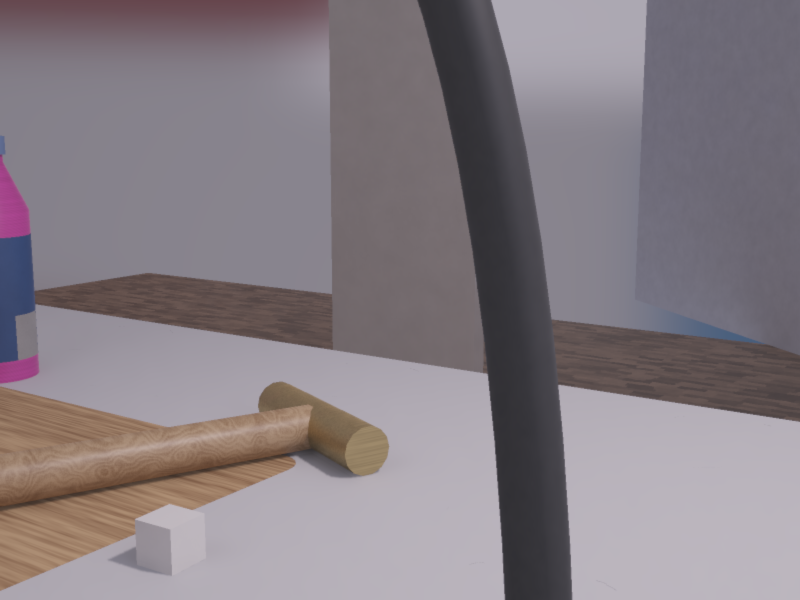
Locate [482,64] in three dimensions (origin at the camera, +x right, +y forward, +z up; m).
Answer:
(0.015, 0.188, 0.044)

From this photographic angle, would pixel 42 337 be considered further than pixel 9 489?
Yes

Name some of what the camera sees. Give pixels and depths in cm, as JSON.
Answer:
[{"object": "hammer", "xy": [197, 448], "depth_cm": 52.6}]

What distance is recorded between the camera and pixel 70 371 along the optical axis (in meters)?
0.757

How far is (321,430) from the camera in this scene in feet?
1.794

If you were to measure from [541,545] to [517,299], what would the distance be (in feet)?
0.157

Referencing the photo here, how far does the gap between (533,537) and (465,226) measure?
9.077 feet

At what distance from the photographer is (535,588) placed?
0.195 metres

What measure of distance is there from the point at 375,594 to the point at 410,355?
2.721 m

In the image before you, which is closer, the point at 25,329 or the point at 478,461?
the point at 478,461

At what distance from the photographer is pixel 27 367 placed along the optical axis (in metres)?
0.734

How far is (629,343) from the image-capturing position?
4.660 m

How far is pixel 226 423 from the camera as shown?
0.541 meters

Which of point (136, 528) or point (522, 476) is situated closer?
point (522, 476)

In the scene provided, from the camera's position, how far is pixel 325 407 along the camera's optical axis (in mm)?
564

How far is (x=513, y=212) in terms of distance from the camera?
189 mm

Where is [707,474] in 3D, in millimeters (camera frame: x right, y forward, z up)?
(163, 534, -92)

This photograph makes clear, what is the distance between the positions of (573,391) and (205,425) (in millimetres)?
278
